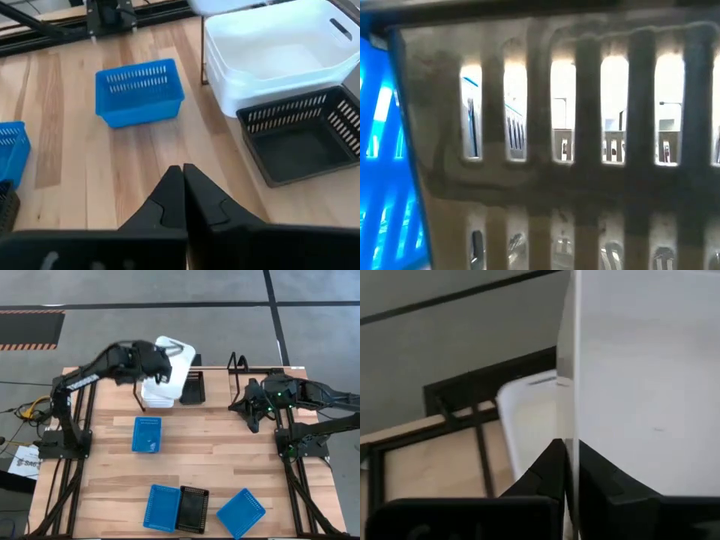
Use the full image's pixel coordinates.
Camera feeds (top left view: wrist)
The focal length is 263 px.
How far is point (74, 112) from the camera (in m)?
0.531
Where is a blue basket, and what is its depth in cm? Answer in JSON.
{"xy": [136, 90], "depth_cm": 54.0}
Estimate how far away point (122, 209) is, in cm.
39.8
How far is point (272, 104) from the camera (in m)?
0.360
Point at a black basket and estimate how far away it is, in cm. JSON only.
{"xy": [311, 139], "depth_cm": 38.6}
